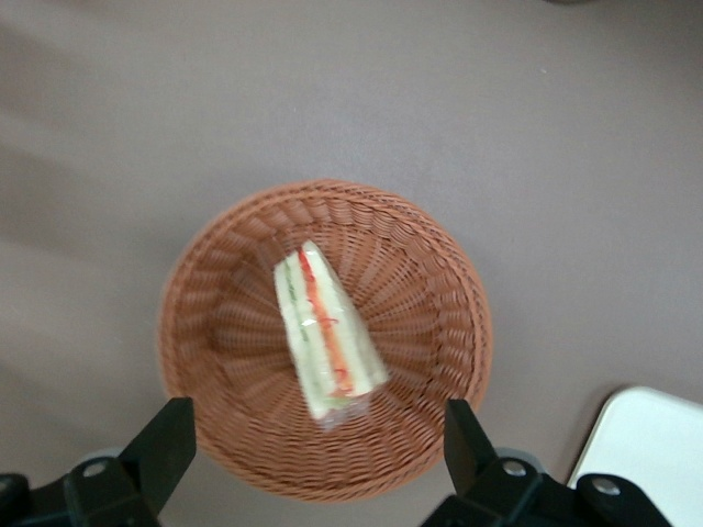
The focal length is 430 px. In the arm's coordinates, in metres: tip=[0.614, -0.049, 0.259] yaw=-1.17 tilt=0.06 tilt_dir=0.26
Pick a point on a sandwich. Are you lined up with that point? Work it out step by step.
Sandwich: at (324, 329)
Spot straight below the gripper: (335, 314)
Error right in the image ≈ -0.009 m
Error up in the image ≈ -0.010 m
Image right, in the arm's axes = (cos(yaw), sin(yaw)) = (cos(-1.17), sin(-1.17)) = (0.390, -0.921)
Image up, in the arm's axes = (-sin(yaw), cos(yaw)) = (0.921, 0.390)
Move = error right * image right + error up * image up = -0.009 * (0.390, -0.921) + (-0.010) * (0.921, 0.390) = (-0.013, 0.004) m
New position = tip + move = (0.614, -0.049) + (-0.013, 0.004) = (0.601, -0.045) m
Distance to move = sqrt((-0.013)^2 + 0.004^2) = 0.014 m
Lined up (within 0.02 m)? 0.014 < 0.02, so yes
